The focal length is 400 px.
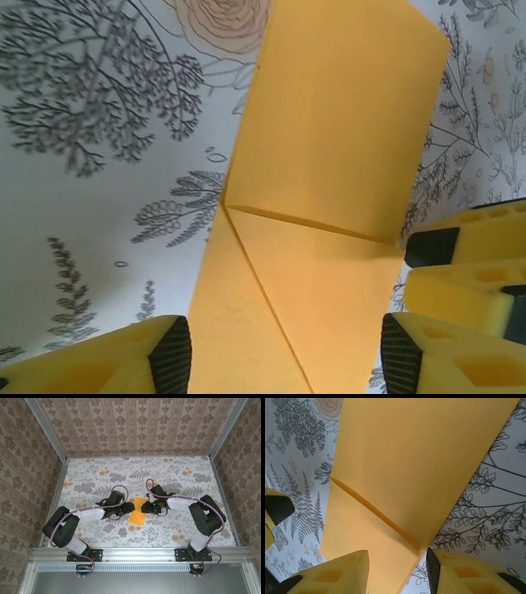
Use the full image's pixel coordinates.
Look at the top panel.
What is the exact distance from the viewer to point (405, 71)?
161mm

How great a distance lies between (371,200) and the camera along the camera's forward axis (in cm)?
16.3

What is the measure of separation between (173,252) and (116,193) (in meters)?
0.024

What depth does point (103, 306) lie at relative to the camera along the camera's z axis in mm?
107

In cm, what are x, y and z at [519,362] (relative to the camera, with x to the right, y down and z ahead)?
(4.3, 2.8, 6.6)

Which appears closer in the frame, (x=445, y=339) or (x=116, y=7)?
(x=445, y=339)

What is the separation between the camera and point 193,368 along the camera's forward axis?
12.7cm

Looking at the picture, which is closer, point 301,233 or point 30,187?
point 30,187

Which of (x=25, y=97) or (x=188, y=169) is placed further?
(x=188, y=169)

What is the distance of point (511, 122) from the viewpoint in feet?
0.766

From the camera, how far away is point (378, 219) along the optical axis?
0.549 feet

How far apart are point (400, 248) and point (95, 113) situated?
0.142 m

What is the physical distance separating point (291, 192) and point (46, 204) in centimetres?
7.4

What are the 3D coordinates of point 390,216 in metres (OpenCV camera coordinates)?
(0.056, 0.009, 0.174)

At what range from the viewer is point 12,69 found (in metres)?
0.086

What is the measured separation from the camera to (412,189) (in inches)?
7.16

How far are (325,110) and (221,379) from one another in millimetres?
98
